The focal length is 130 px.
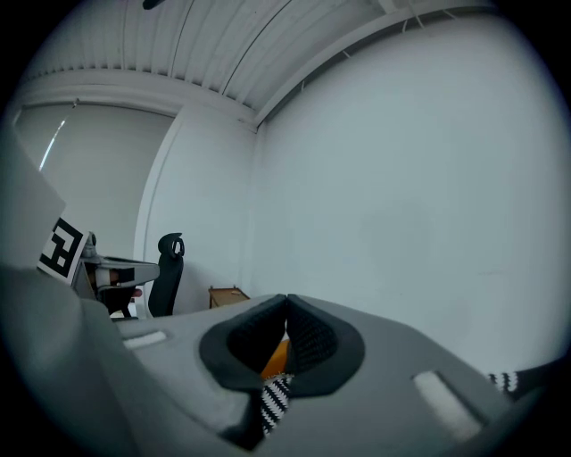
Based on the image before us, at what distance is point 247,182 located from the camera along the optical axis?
1.557m

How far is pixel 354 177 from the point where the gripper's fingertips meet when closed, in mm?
706

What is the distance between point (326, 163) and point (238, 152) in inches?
49.96

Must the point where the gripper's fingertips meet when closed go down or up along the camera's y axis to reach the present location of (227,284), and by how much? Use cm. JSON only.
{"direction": "down", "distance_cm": 52.8}

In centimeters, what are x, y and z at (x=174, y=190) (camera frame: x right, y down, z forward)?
(-109.4, -36.2, 108.2)

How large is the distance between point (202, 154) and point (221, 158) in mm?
219

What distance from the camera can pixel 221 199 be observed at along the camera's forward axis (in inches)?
53.48

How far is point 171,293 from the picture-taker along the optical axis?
553mm

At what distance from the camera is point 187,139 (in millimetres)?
1181

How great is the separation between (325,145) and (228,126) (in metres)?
1.478

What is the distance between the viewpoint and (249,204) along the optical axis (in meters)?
1.461

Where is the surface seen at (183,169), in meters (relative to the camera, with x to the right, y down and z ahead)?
(-1.066, -0.606, 1.143)

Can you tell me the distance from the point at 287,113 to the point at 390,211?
153.4 cm

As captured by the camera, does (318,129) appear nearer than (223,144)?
Yes

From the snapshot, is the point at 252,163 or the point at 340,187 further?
the point at 252,163

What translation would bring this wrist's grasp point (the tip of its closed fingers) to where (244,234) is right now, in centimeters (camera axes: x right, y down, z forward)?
(-43.9, 2.0, 131.8)

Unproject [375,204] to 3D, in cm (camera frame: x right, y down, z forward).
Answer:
(39.7, -10.1, 53.7)

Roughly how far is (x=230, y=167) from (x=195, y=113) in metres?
0.929

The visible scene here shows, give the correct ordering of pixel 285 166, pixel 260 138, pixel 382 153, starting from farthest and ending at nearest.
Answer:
pixel 260 138, pixel 285 166, pixel 382 153

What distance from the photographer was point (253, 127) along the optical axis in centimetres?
172.0

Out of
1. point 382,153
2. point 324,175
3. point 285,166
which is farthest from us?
point 285,166

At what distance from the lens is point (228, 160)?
1453 millimetres

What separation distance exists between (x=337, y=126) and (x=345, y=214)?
2.032 ft

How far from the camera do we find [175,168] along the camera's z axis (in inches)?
43.15

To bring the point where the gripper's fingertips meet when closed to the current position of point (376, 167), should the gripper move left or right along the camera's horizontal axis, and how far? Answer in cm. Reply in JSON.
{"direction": "right", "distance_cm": 43.8}

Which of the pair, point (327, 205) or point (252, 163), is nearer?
point (327, 205)

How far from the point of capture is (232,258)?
1338 mm
